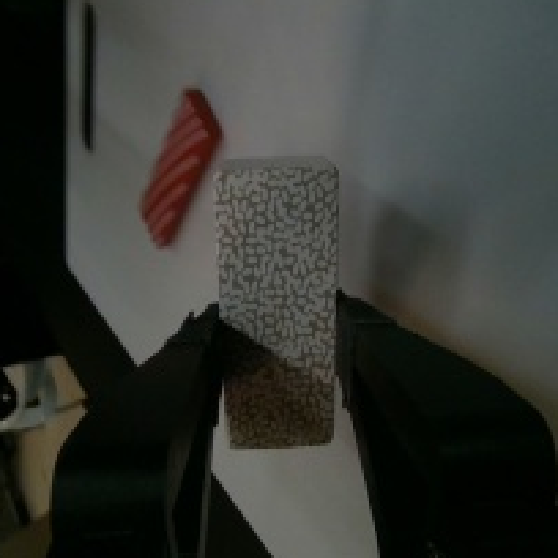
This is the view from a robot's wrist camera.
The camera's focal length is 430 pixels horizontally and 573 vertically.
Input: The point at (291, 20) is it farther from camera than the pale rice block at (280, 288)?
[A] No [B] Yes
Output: B
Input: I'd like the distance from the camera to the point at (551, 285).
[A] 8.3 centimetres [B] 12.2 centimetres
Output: B
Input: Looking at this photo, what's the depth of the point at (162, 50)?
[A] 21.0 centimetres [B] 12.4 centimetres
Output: A
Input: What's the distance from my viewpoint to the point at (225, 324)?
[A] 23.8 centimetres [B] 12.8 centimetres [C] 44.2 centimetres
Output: B
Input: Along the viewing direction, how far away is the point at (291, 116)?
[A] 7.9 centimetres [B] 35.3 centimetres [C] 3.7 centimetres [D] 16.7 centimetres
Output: D
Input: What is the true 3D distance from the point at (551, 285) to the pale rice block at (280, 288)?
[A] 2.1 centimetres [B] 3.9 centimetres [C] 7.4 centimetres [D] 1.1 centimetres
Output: C
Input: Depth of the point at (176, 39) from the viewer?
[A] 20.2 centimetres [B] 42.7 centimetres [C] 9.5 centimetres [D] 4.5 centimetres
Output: A
